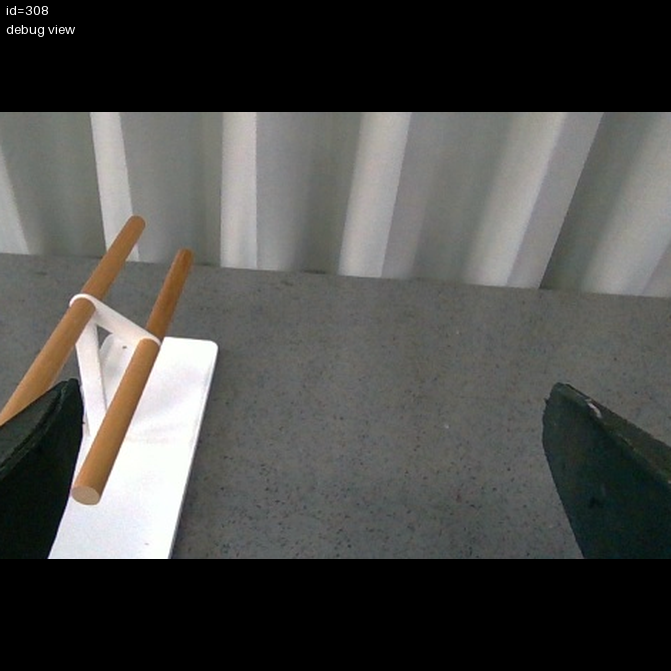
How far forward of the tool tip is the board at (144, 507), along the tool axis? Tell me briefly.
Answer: That'd be 18.7 centimeters.
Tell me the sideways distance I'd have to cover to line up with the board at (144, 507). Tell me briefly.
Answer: Best guess: 8.6 centimeters to the left.
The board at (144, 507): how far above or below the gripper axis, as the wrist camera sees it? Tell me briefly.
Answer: 26.1 centimeters down.
